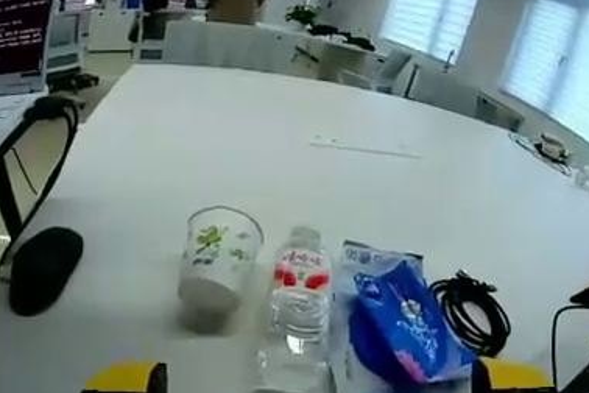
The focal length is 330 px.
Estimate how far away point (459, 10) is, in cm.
284.0
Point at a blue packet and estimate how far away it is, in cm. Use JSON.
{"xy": [394, 333], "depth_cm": 26.7}
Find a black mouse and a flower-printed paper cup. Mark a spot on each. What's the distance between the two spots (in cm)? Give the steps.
Black mouse: pixel (45, 268), depth: about 21.7 cm
Flower-printed paper cup: pixel (220, 259), depth: about 24.9 cm
Gap across the image: about 16.8 cm
Depth gap = 24.9 - 21.7 = 3.2 cm
Total distance = sqrt(gap across the image^2 + depth gap^2) = sqrt(16.8^2 + 3.2^2) = 17.1 cm
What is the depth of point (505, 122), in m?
2.25
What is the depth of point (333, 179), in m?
0.52
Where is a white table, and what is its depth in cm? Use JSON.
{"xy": [279, 147], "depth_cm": 57.7}
